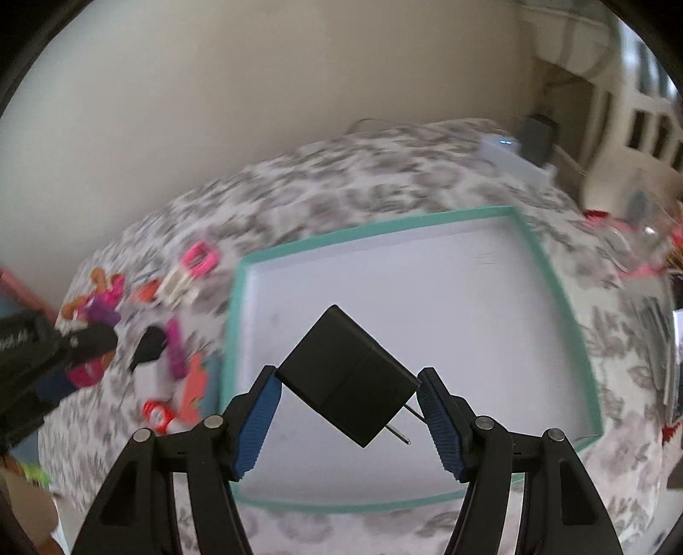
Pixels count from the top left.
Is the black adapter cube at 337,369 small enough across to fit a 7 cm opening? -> yep
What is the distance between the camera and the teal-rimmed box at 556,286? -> Somewhere near 17.6 cm.
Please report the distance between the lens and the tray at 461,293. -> About 21.7 cm from the camera.
